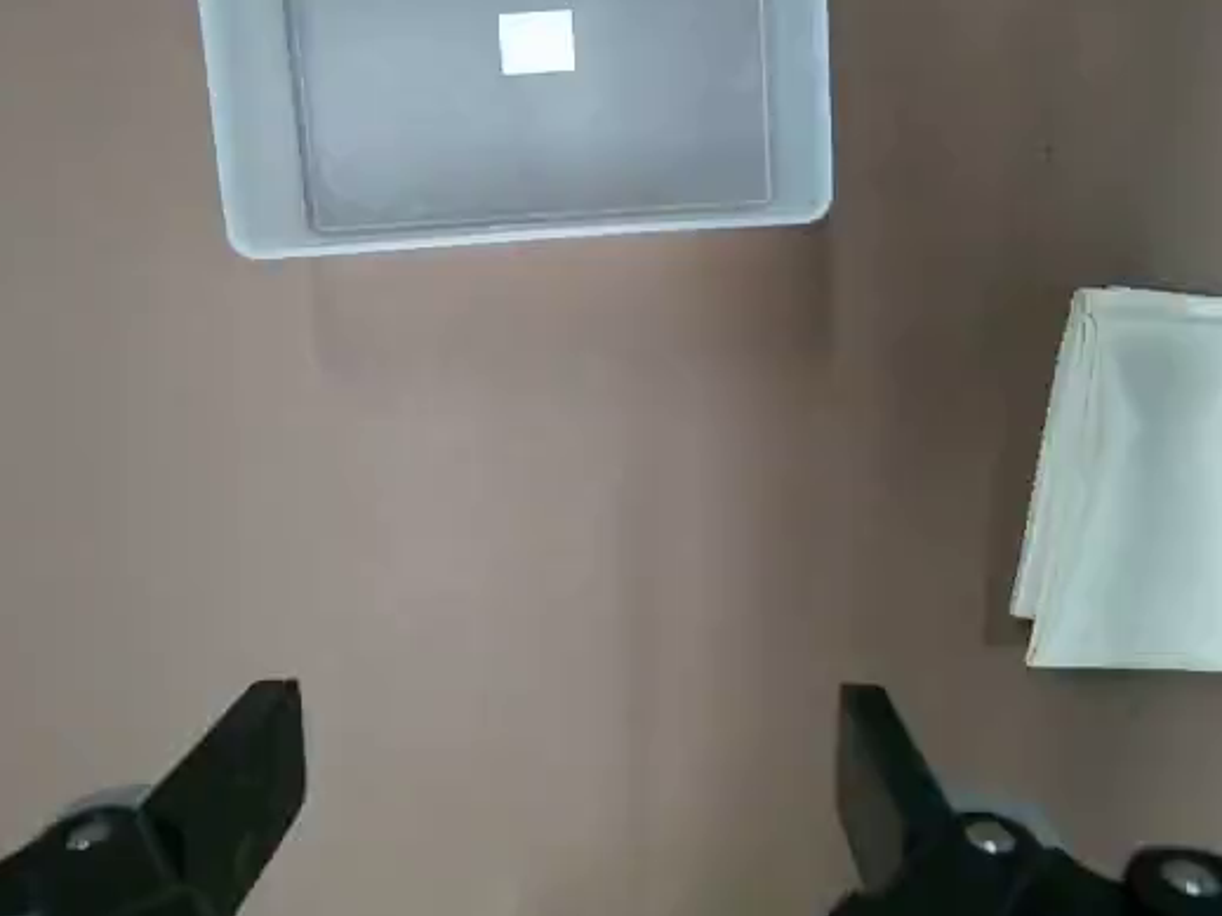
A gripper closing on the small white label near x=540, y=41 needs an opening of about 4.5 cm.
